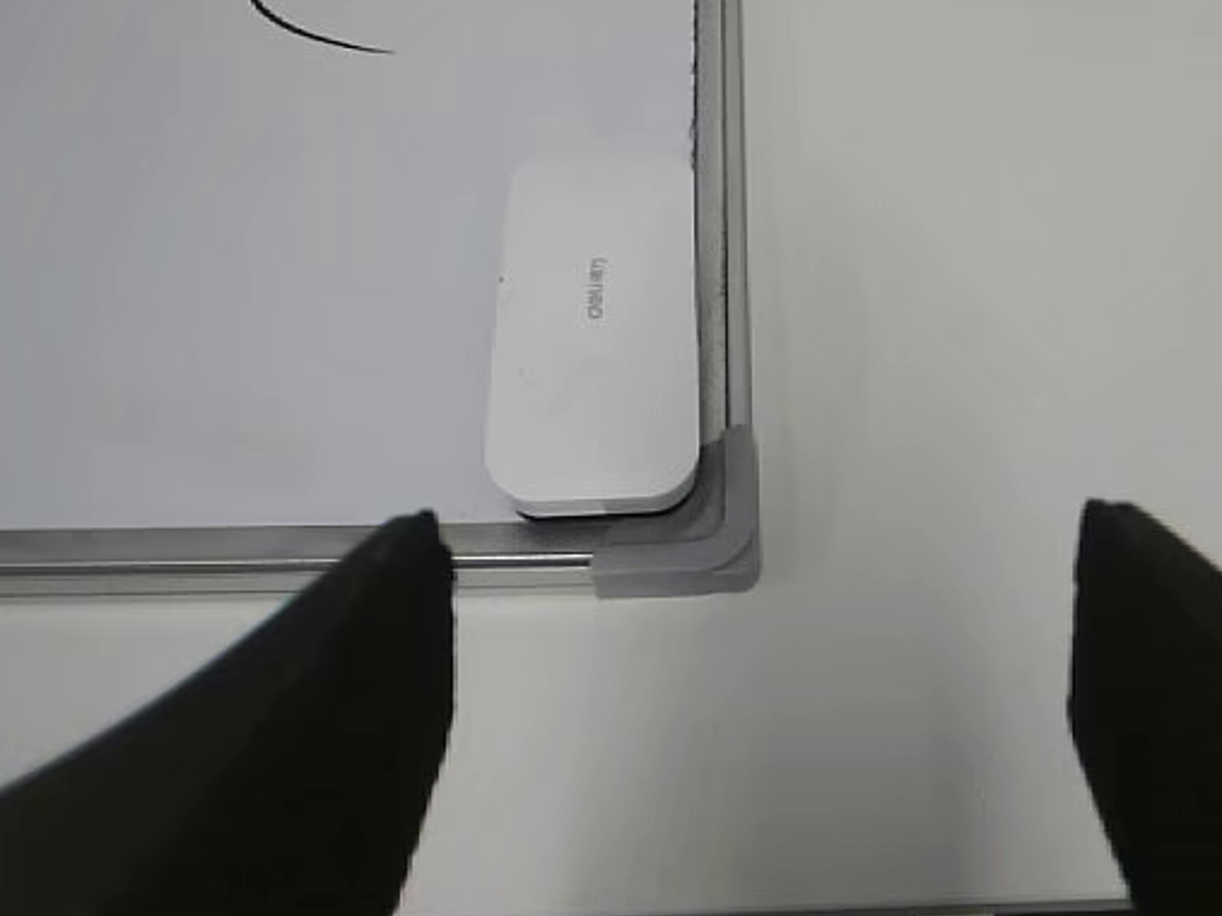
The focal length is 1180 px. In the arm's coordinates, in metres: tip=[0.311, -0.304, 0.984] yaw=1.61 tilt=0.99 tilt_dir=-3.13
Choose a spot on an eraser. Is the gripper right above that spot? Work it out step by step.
Eraser: at (594, 336)
Where the gripper would land: (725, 885)
Error right in the image ≈ -0.042 m
Error up in the image ≈ 0.160 m
Image right, in the arm's axes = (cos(yaw), sin(yaw)) = (cos(1.61), sin(1.61)) = (-0.039, 0.999)
Image up, in the arm's axes = (-sin(yaw), cos(yaw)) = (-0.999, -0.039)
Move = error right × image right + error up × image up = -0.042 × (-0.039, 0.999) + 0.160 × (-0.999, -0.039) = (-0.158, -0.048) m
Goal = tip + move = (0.311, -0.304) + (-0.158, -0.048) = (0.153, -0.352) m
Length of the move = √((-0.158)² + (-0.048)²) = 0.165 m
Lined up (within 0.02 m)? 0.165 ≥ 0.02, so no
